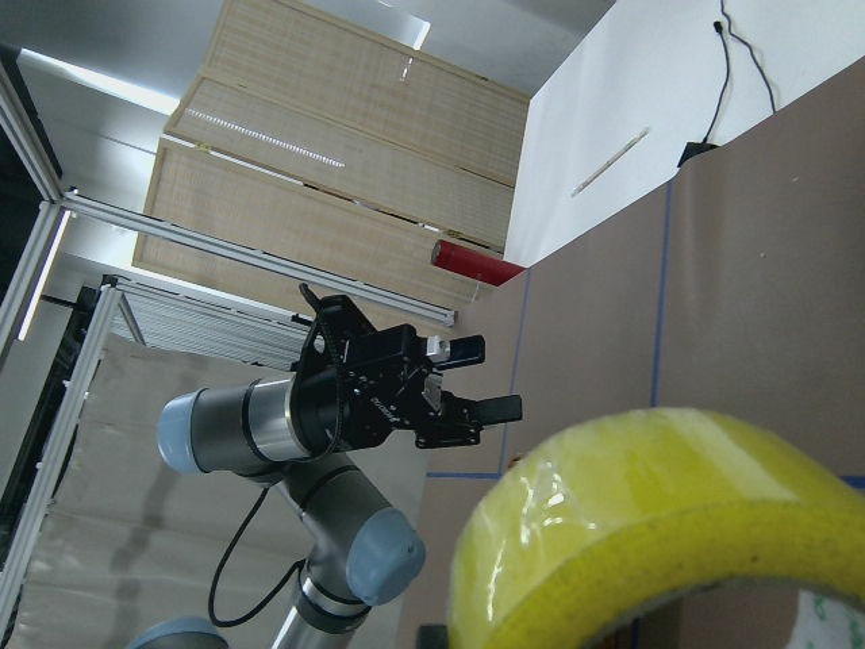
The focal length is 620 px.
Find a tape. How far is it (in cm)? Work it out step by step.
Position in the image: (641, 507)
Edges: (457, 550), (856, 493)
Apparent size = sqrt((856 - 457)^2 + (550 - 493)^2) = 403 px
Actual size ≈ 8.6 cm
Distance = focal length * actual size / apparent size = 620 * 8.6 / 403 = 13.2 cm
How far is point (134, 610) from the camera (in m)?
1.74
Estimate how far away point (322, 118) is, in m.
2.15
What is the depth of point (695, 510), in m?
0.12
